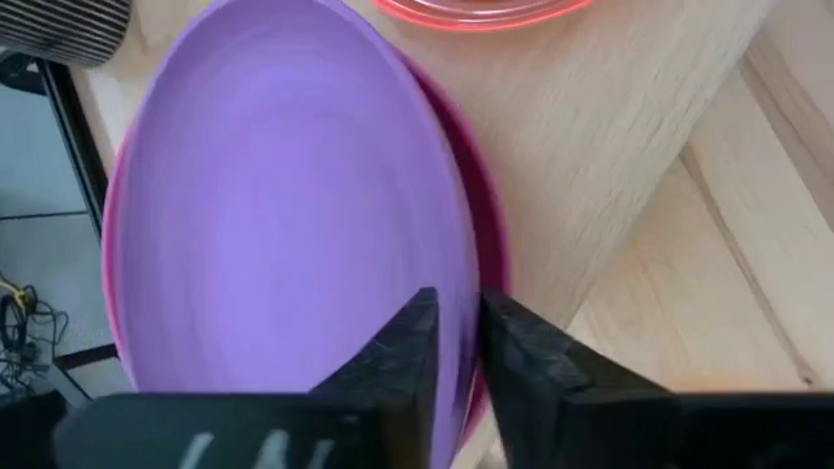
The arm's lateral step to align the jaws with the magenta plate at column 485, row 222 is 0.5 inches to the right.
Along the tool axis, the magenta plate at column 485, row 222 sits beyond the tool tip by 1.6 inches.
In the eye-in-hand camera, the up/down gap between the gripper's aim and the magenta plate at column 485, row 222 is 0.5 inches up.
